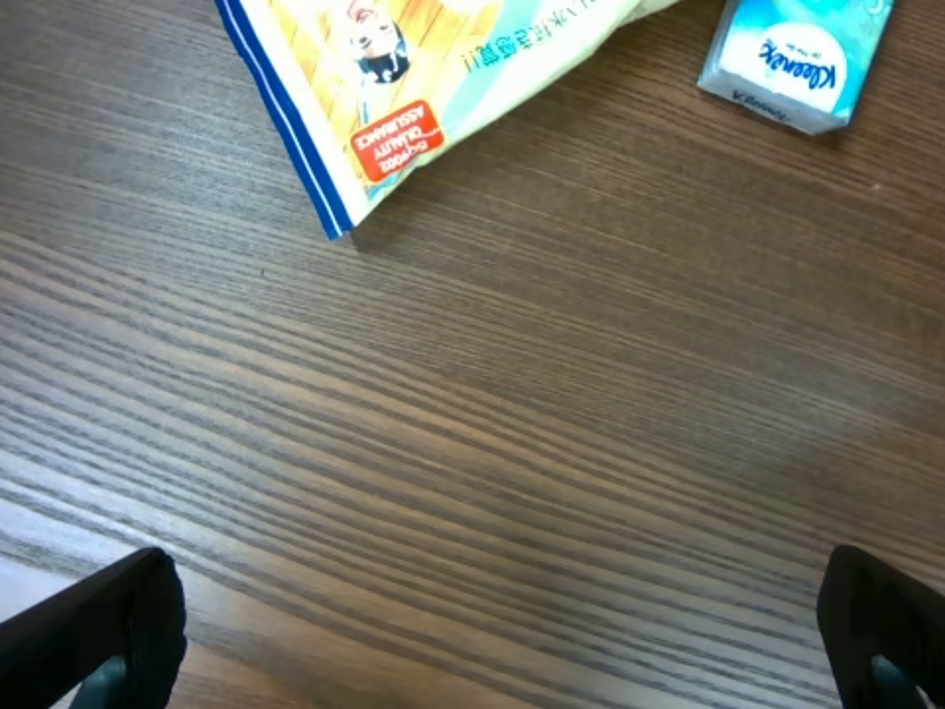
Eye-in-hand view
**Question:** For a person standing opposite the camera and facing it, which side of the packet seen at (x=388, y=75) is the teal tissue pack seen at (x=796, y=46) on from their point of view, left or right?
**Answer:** Left.

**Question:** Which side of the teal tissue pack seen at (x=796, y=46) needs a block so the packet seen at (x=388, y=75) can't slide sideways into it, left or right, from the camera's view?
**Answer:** Left.

